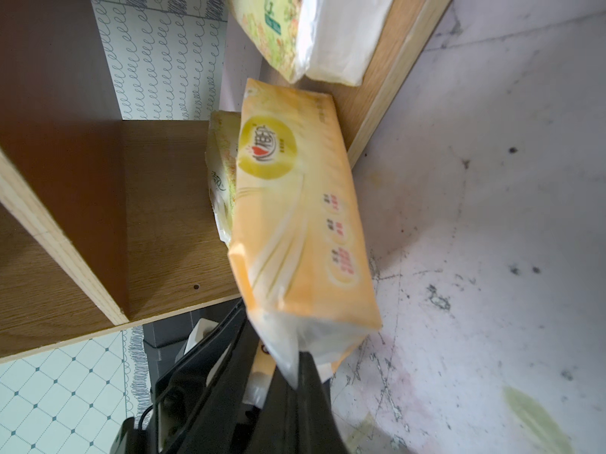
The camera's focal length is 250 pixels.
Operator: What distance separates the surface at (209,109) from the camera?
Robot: ~57.3 cm
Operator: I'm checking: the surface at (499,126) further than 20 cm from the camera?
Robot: no
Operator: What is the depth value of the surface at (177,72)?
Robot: ~47.5 cm
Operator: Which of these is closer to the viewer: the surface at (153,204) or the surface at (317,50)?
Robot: the surface at (317,50)
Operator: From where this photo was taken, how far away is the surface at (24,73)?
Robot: ~9.5 cm
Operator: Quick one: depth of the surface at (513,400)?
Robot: ~10.9 cm
